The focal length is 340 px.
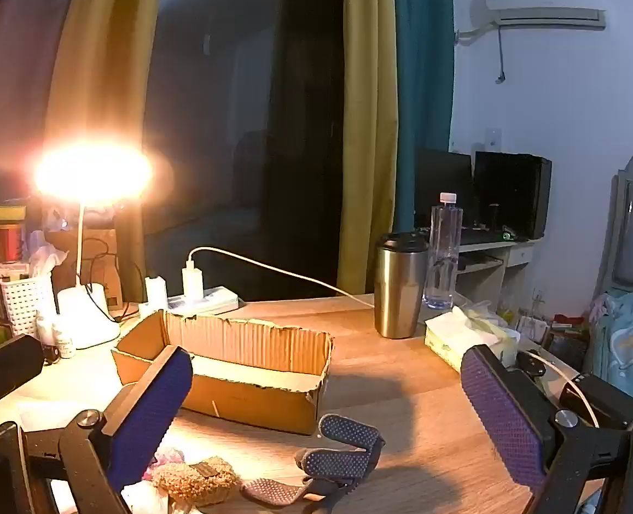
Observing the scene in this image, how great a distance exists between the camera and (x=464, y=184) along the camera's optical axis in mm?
1685

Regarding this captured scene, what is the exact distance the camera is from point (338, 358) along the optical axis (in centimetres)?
48.5

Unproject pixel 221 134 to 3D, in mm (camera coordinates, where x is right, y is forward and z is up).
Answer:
(-296, 966, 378)

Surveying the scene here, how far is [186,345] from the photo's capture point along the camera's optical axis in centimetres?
46.0

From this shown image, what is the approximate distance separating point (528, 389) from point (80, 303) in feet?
1.962

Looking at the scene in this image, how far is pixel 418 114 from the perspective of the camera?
1491 millimetres

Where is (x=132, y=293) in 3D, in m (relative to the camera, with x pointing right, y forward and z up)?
(-0.409, 0.669, -0.084)

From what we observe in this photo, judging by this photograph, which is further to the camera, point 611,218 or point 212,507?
point 611,218

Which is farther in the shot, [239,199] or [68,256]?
[239,199]

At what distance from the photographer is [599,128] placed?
133.6cm

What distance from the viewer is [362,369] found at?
45.5 cm

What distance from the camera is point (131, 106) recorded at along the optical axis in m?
0.580

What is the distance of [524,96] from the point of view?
1.645 meters

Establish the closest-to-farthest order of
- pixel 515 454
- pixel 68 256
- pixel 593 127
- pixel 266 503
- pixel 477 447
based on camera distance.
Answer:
1. pixel 515 454
2. pixel 266 503
3. pixel 477 447
4. pixel 68 256
5. pixel 593 127

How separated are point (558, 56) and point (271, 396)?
2347 mm

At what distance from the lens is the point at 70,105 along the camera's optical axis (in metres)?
0.520

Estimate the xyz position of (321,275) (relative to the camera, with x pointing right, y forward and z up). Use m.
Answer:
(0.019, 1.205, -0.065)

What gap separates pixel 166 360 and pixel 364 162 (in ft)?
3.423

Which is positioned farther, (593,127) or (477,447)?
(593,127)

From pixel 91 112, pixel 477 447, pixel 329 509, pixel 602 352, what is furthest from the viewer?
pixel 602 352

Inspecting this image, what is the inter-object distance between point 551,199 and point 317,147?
4.877 ft

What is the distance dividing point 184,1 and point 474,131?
1.828 m

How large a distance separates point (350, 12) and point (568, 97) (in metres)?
1.493
